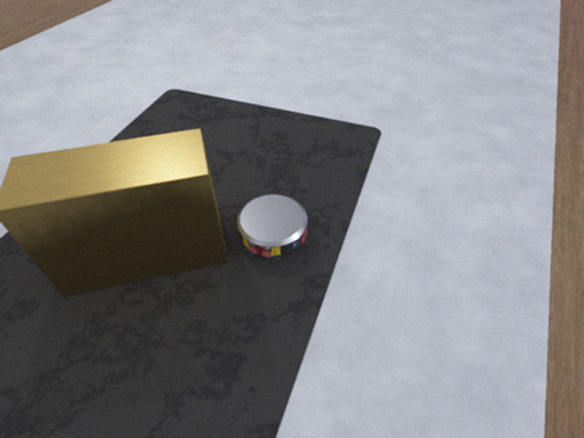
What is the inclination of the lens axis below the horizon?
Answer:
~48 deg
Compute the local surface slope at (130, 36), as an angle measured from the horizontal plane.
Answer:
~0 deg
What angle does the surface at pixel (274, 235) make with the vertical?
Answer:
~90 deg
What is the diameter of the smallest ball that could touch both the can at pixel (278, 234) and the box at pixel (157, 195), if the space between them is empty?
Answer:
~2.0 centimetres
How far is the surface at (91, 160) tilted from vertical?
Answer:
~90 deg
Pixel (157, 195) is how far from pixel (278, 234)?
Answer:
~14.5 centimetres
